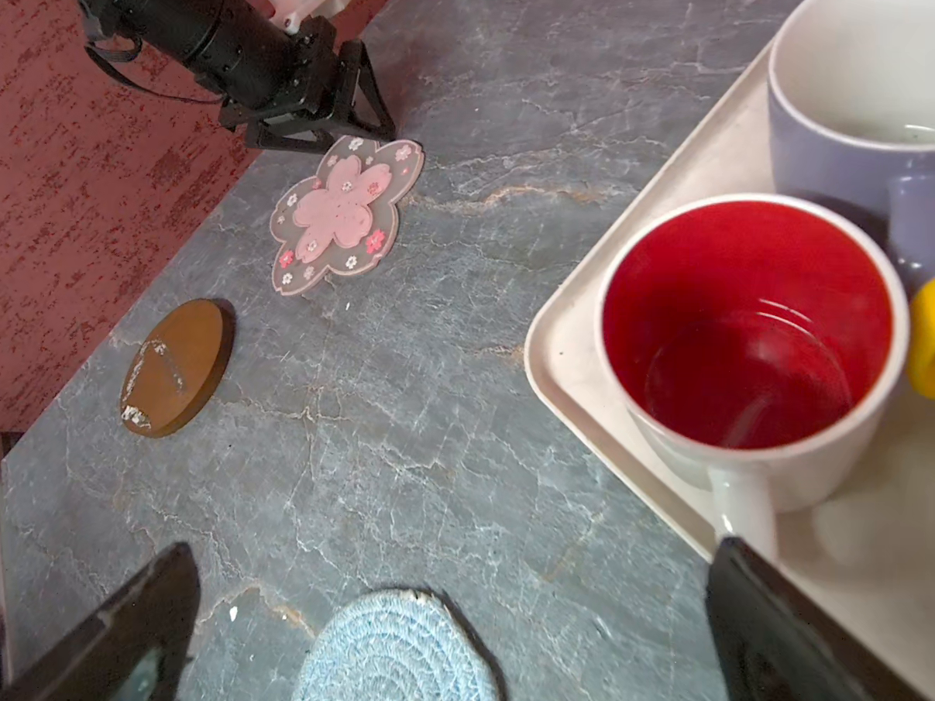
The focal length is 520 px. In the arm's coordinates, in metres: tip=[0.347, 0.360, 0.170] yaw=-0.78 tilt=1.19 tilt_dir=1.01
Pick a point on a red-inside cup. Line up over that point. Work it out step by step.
Red-inside cup: at (749, 324)
Spot straight below the gripper: (633, 646)
Offset right in the image ≈ 0.076 m
Offset up in the image ≈ 0.101 m
Image right, in the arm's axes = (cos(yaw), sin(yaw)) = (cos(-0.78), sin(-0.78)) = (0.711, -0.703)
Image up, in the arm's axes = (-sin(yaw), cos(yaw)) = (0.703, 0.711)
Move = offset right * image right + offset up * image up = 0.076 * (0.711, -0.703) + 0.101 * (0.703, 0.711) = (0.125, 0.018) m
Goal = tip + move = (0.347, 0.360) + (0.125, 0.018) = (0.472, 0.378) m
Distance to move = sqrt(0.125^2 + 0.018^2) = 0.126 m
Lined up to begin with (within 0.02 m)? 0.126 >= 0.02, so no
